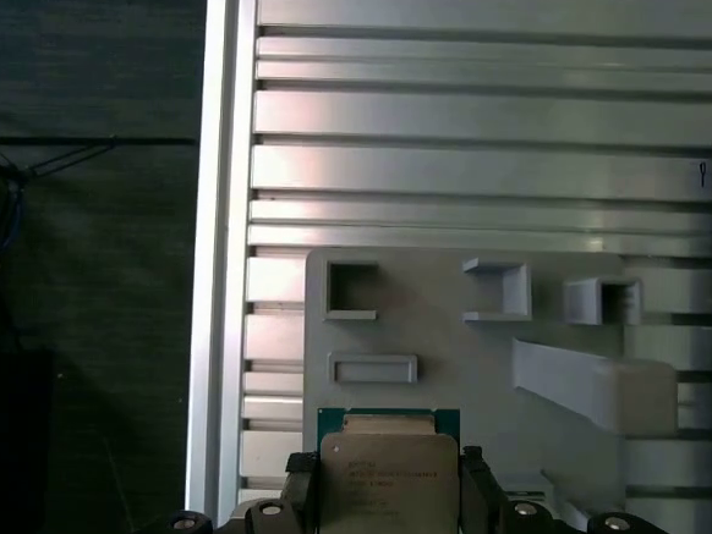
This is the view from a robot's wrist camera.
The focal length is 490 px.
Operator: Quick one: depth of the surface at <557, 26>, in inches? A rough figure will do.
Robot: 14 inches.
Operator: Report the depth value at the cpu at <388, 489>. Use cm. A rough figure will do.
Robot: 15 centimeters.
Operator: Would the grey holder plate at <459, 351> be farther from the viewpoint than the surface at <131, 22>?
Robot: No.
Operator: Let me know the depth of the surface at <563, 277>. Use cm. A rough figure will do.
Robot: 33 centimeters.
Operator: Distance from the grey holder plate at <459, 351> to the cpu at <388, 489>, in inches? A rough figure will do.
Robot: 7 inches.
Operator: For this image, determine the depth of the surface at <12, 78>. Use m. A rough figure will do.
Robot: 1.25 meters.
